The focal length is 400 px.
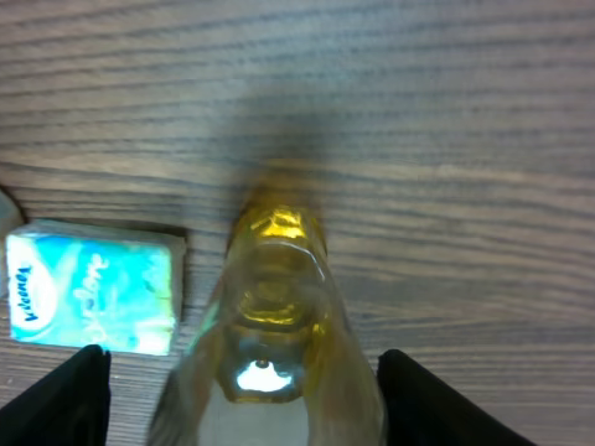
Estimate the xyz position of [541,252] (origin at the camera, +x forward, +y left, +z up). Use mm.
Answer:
(197, -111, -13)

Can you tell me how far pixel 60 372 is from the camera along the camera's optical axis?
2.90 inches

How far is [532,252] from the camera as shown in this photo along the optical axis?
19.7 cm

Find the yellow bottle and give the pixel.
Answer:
[278,323]

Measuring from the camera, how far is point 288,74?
174 mm

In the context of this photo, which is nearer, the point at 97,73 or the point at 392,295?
the point at 97,73

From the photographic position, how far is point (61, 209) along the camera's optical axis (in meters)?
0.18

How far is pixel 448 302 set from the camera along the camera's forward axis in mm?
201

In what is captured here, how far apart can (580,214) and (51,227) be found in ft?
0.79

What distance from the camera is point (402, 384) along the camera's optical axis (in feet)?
0.28

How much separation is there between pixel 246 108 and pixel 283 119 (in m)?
0.02

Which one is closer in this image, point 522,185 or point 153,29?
point 153,29

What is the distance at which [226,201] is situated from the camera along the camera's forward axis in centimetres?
18.5

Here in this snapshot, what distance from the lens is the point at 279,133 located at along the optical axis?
0.18 m

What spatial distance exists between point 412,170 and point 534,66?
2.54 inches

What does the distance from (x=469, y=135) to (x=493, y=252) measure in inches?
2.19

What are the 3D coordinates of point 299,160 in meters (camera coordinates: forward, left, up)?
(0.182, 0.000, 0.028)
